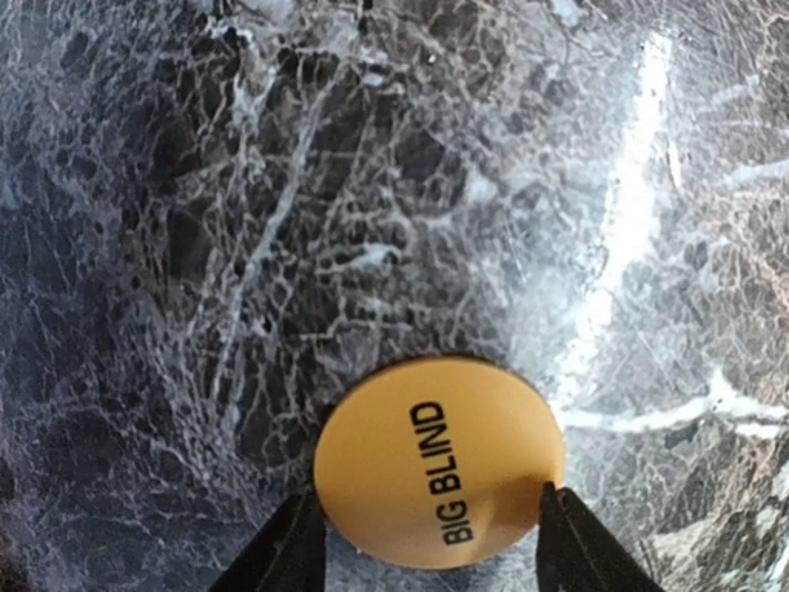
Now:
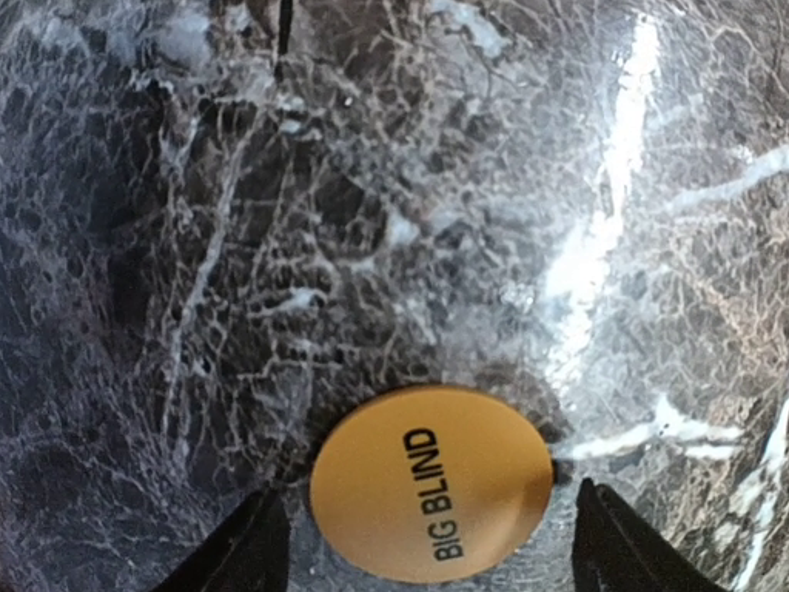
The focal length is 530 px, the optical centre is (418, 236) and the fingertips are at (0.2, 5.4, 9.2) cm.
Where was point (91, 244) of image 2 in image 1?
[151, 193]
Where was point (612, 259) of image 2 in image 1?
[677, 229]
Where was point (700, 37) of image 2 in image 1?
[756, 22]
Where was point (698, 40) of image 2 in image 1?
[754, 25]
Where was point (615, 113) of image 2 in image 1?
[681, 87]
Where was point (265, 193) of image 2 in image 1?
[344, 145]
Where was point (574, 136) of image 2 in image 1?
[644, 106]
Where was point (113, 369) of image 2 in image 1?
[163, 327]
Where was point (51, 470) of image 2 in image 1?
[82, 440]
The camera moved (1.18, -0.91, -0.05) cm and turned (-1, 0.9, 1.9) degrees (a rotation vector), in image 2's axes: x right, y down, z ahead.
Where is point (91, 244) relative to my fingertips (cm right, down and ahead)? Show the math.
Match in image 1: (151, 193)
Lens distortion: large, but it has little effect on this depth
With the camera's turn undone = (151, 193) rotated by (1, -0.9, -1.9) degrees = (139, 192)
Shift in y = 192 - 244 = -52 px
Pixels from centre = 192 - 236 = -44 px
Depth = (focal length · move down - pixels from centre · move ahead) / shift = (530 · (-0.91) - (-44) · (-0.05)) / (-52) = (-482.3 - 2.2) / (-52) = -484.5 / (-52) = 9.3 cm
Right of the camera ≈ -6.6 cm
Down from the camera ≈ 0.2 cm
From the fingertips = (right, down, depth) - fingertips = (-6.6, 0.2, 9.3) - (0.2, 5.4, 9.2) = (-6.8, -5.2, 0.1) cm
Between the fingers? no
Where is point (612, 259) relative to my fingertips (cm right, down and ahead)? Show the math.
Match in image 1: (677, 229)
Lens distortion: too large to triangulate
Depth by eye ≈ 9.4 cm
Right of the camera = (x - centre x) · depth / focal length = (612 - 418) · 9.4 / 530 = 3.4 cm
Down from the camera = (y - centre y) · depth / focal length = (259 - 236) · 9.4 / 530 = 0.4 cm
From the fingertips = (right, down, depth) - fingertips = (3.4, 0.4, 9.4) - (0.2, 5.4, 9.2) = (3.2, -5.0, 0.2) cm
Between the fingers? no
